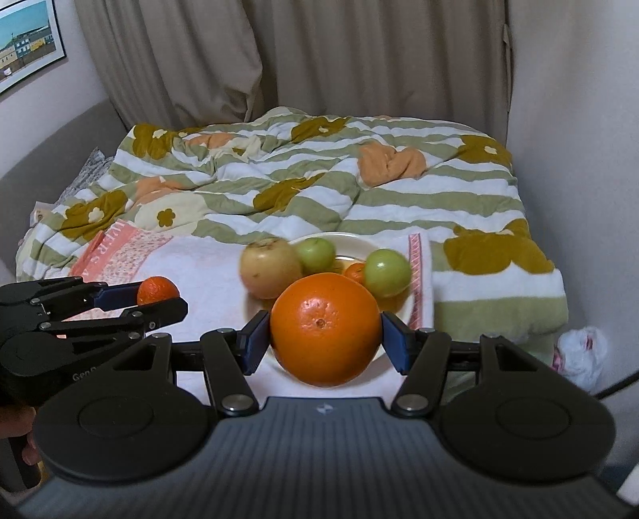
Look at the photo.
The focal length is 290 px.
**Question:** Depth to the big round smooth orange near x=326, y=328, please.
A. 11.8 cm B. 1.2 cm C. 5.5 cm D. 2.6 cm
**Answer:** A.

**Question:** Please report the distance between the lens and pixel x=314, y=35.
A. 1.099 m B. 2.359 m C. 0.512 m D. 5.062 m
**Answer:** A.

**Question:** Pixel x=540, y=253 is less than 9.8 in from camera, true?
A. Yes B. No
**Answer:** B.

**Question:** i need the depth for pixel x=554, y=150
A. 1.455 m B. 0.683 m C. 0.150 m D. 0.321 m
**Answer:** B.

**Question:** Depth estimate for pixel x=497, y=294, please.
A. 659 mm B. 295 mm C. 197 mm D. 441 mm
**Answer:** D.

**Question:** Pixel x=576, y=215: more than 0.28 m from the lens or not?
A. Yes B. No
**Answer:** A.

